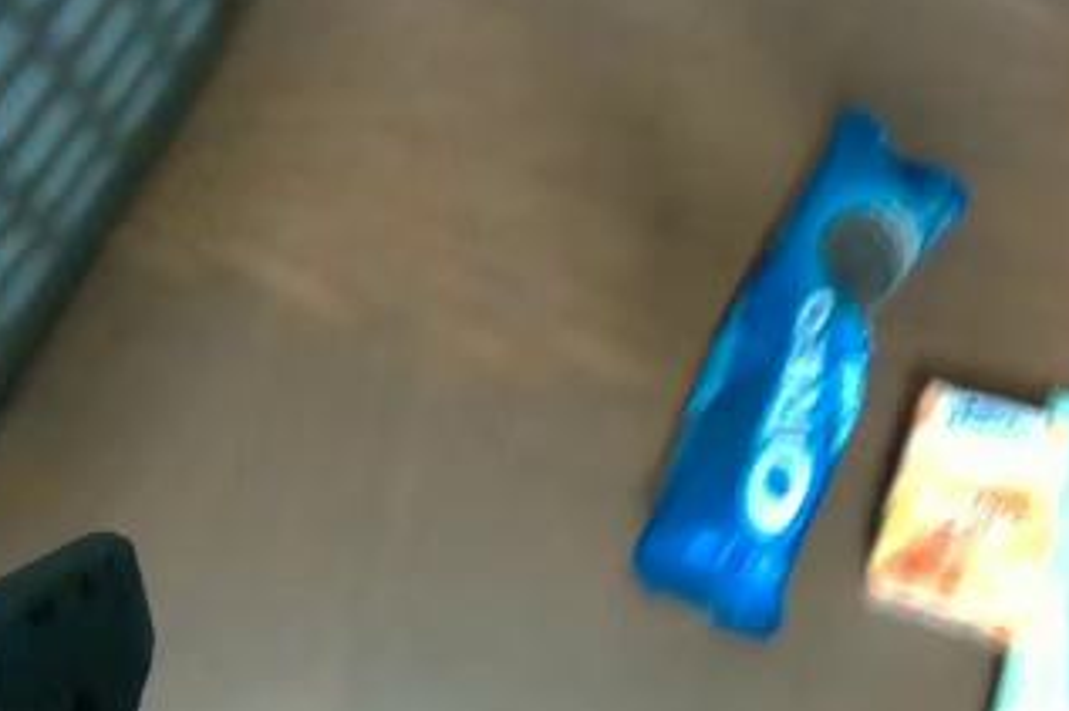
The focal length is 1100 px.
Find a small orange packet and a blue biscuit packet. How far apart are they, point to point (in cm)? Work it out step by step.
Small orange packet: pixel (959, 567), depth ≈ 36.0 cm
Blue biscuit packet: pixel (777, 395), depth ≈ 37.7 cm
Offset in the image plane ≈ 7.9 cm
Depth offset = 37.7 - 36.0 = 1.7 cm
Total distance = √(offset in the image plane² + depth offset²) = √(7.9² + 1.7²) = 8.1 cm
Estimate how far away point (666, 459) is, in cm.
39.4
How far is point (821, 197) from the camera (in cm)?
40.7
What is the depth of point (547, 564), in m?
0.38
